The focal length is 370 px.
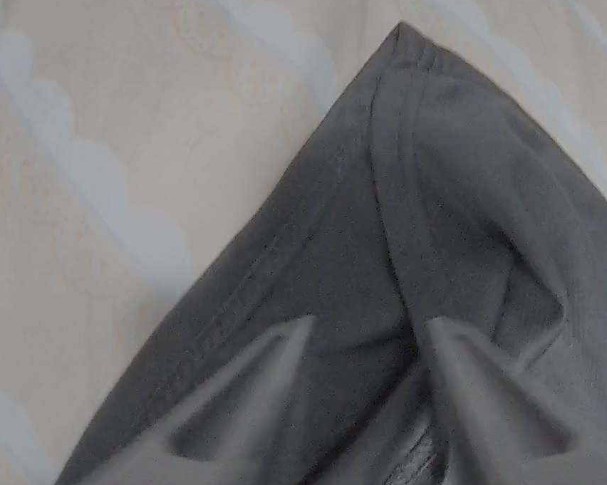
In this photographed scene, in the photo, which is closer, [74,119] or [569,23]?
[74,119]

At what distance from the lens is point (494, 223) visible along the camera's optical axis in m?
0.124

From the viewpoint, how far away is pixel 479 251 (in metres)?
0.129

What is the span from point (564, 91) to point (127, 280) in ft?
0.619

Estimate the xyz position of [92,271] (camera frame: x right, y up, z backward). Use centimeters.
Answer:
(-6.0, -1.1, -10.4)

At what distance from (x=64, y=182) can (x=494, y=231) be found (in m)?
0.144

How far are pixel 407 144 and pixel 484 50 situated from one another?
6.2 centimetres

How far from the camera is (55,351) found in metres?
0.102

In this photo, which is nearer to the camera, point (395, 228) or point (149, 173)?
point (149, 173)

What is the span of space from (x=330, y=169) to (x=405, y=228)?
35 millimetres

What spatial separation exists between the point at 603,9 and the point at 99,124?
10.41 inches

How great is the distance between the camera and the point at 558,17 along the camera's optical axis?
0.448 feet

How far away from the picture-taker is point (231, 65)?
0.364ft

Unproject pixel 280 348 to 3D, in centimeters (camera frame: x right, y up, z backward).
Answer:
(-0.7, -3.0, -10.8)

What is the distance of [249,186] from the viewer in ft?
0.364

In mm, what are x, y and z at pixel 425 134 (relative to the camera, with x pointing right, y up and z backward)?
(41, 36, -117)

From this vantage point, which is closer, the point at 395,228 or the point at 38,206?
the point at 38,206

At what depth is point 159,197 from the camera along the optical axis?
10.7cm

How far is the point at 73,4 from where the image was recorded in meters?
0.102

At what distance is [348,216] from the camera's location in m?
0.130

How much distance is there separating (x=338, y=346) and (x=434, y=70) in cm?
10.4
